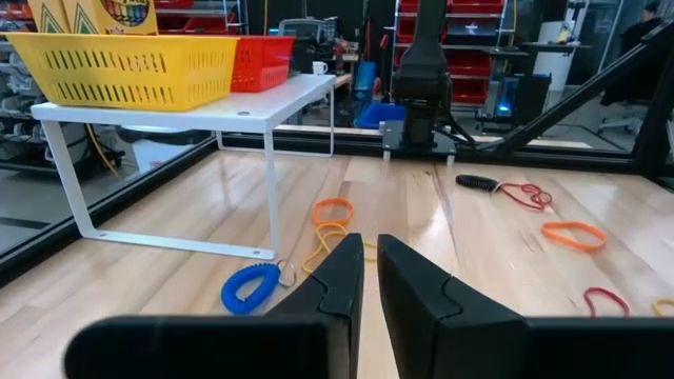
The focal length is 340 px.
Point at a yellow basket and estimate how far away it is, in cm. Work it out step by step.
Location: (153, 73)
Edges: (120, 108), (121, 36)
Span in the image = sqrt((121 - 120)^2 + (108 - 36)^2) = 72 px
Physical span: about 5.8 cm
Depth = focal length * physical span / span in the image = 340 * 5.8 / 72 = 27.4 cm
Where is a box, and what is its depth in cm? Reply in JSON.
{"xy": [55, 22], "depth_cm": 26.8}
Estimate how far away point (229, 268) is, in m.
0.31
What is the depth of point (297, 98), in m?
0.35
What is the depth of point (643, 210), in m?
0.44
